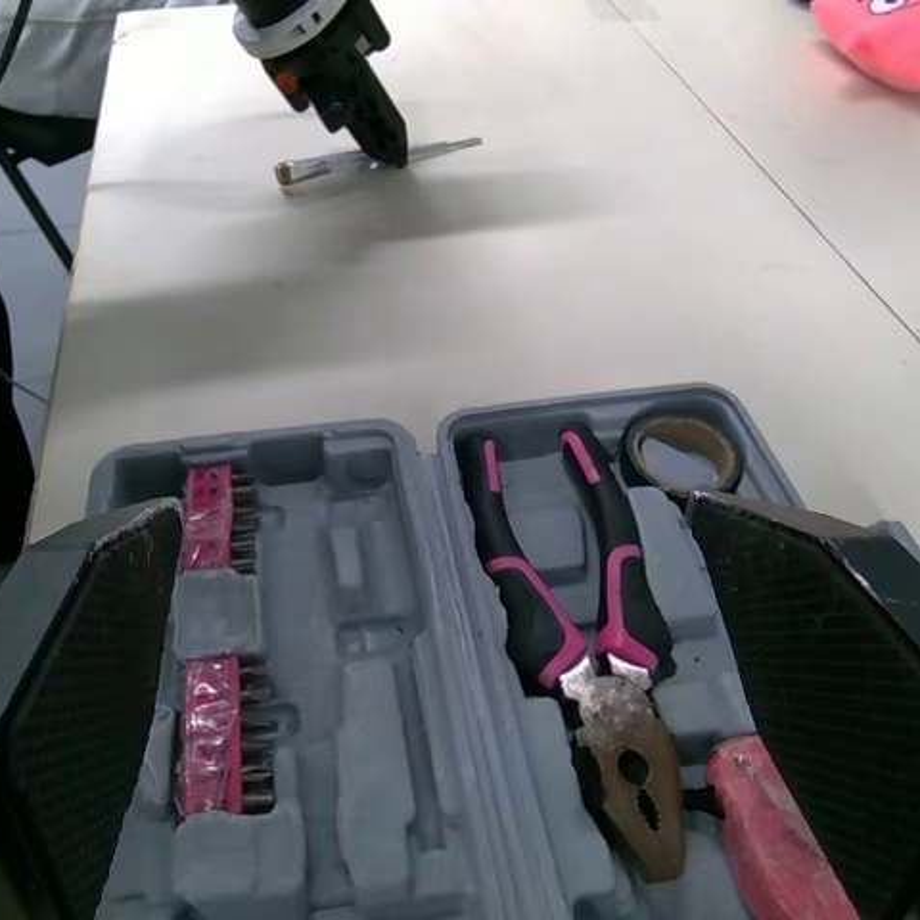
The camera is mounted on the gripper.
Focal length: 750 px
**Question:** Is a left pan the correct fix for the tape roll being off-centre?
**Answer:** no

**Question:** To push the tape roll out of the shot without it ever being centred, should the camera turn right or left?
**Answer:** left

